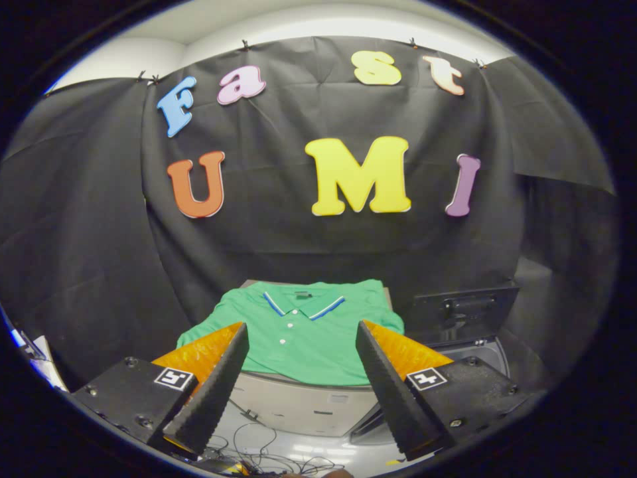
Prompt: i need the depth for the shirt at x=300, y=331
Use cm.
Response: 36.1 centimeters.

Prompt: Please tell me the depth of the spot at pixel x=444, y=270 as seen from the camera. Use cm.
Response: Somewhere near 92.3 centimeters.

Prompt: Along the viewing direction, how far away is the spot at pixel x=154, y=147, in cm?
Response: Around 76.8 centimeters.

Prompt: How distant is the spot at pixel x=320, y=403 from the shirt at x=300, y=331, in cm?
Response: Looks like 16.1 centimeters.

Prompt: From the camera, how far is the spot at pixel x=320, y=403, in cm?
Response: Roughly 22.7 centimeters.

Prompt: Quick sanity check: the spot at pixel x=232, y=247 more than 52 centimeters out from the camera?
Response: yes

